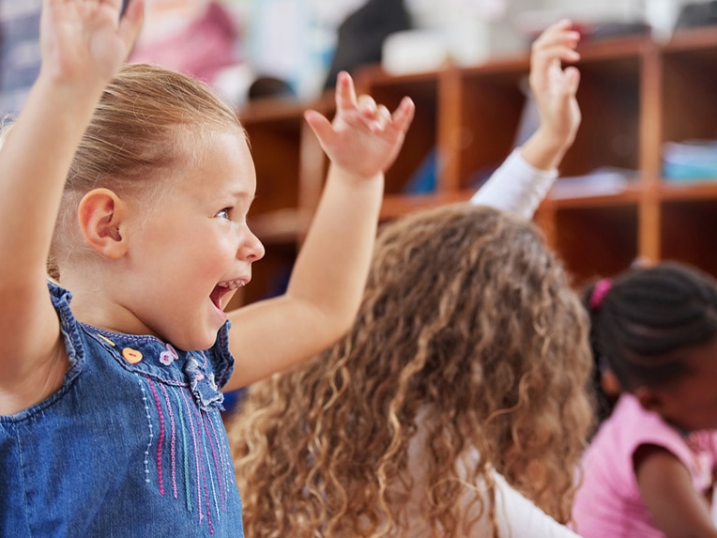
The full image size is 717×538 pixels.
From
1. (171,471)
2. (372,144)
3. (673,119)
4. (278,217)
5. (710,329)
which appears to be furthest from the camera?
(278,217)

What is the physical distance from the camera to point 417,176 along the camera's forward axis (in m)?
3.55

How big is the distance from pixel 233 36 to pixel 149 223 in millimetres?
3621

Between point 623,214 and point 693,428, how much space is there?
1711 millimetres

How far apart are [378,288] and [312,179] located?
2.31m

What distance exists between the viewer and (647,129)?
3019mm

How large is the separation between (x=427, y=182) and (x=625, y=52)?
0.71m

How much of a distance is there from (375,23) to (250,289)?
950 millimetres

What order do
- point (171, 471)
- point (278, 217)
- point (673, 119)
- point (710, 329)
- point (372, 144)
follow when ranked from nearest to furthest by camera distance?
1. point (171, 471)
2. point (372, 144)
3. point (710, 329)
4. point (673, 119)
5. point (278, 217)

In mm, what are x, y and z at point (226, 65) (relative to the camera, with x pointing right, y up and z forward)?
(-485, 750, 4425)

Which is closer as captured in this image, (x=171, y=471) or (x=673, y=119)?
(x=171, y=471)

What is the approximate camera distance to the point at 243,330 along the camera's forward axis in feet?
3.79

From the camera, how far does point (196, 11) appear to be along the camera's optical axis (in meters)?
4.53

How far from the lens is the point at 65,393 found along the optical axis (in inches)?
34.5

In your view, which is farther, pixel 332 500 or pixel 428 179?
pixel 428 179

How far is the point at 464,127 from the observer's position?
3.38 m

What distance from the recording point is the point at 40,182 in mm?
761

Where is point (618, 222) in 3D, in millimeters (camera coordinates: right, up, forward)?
(729, 129, 3326)

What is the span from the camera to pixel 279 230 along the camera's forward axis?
12.5 ft

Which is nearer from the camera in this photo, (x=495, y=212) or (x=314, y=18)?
(x=495, y=212)

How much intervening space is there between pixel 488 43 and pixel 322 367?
8.28 feet

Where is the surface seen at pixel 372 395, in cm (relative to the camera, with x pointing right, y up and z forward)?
(2, -14, 132)

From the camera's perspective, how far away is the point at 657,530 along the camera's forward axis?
5.46 ft
